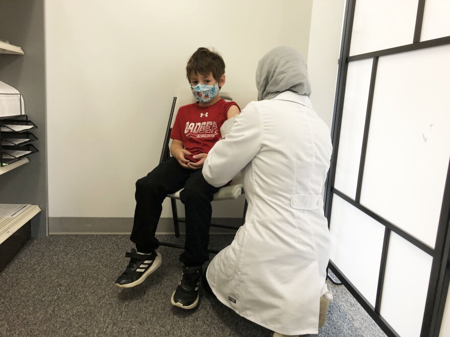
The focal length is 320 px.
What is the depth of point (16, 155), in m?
1.646
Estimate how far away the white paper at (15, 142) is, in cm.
163.0
